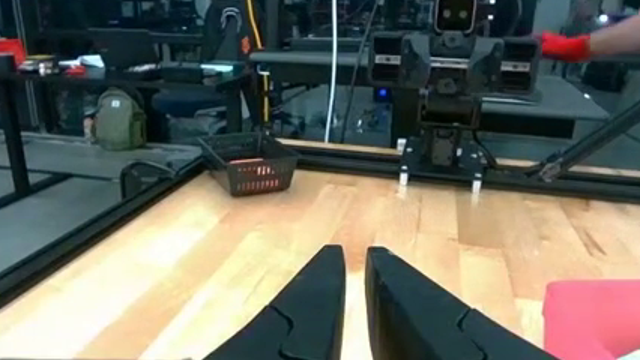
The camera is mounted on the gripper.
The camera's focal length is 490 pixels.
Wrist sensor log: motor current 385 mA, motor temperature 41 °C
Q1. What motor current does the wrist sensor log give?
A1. 385 mA

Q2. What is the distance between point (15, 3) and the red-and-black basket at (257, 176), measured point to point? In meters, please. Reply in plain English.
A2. The distance separating point (15, 3) and the red-and-black basket at (257, 176) is roughly 4.09 metres.

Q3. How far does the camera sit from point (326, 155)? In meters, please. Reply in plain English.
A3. The depth of point (326, 155) is 0.84 metres.

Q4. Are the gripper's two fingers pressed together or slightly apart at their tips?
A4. Slightly apart

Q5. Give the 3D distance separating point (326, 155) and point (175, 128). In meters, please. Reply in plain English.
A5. The actual distance between point (326, 155) and point (175, 128) is close to 3.31 metres.

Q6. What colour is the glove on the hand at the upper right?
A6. Red

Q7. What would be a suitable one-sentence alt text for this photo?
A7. A robot gripper reaches over a light wooden tabletop with a basket near the far edge and office clutter behind.

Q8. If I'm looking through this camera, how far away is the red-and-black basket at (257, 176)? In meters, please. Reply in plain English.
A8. Looking through the camera, the red-and-black basket at (257, 176) is about 0.68 metres away.

